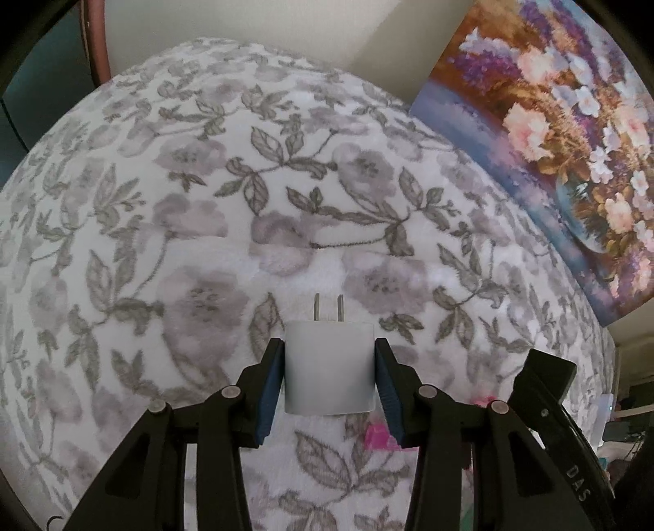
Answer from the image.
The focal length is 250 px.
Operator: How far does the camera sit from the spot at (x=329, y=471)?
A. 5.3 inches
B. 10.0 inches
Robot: A.
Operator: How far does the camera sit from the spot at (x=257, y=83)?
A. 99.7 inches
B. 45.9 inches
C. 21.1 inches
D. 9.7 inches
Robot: D.
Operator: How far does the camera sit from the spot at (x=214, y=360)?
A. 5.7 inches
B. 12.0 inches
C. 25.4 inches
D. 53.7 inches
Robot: A.
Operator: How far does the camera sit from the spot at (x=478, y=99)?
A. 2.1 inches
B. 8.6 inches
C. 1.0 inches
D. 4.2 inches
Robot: B.
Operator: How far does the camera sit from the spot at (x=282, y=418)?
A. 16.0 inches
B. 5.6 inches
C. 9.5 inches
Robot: B.
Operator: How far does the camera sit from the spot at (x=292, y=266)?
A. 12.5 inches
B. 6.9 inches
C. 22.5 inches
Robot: B.
